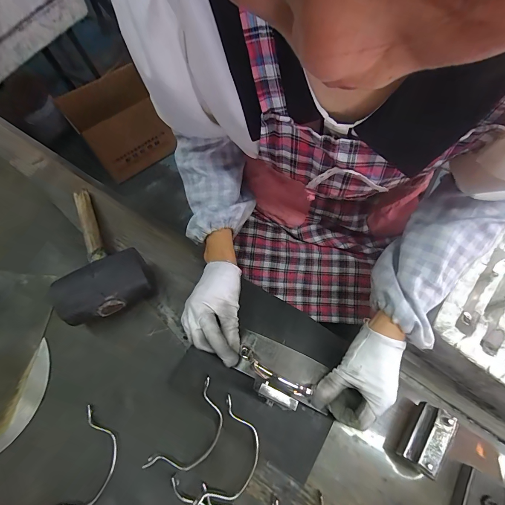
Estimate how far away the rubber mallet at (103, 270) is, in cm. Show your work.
Endpoints: (74, 194), (153, 291)
Physical size ≈ 18.4 cm
Size in pixels = √((153 - 74)² + (291 - 194)²) = 125 px
Focal length ≈ 290 px
Distance from the camera = focal length × physical size / size in pixels = 290 × 18.4 / 125 = 42.7 cm
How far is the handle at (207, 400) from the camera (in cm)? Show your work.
Endpoints: (209, 377), (142, 469)
Physical size ≈ 14.0 cm
Size in pixels = √((209 - 142)² + (469 - 377)²) = 114 px
Distance from the camera = focal length × physical size / size in pixels = 290 × 14.0 / 114 = 35.6 cm
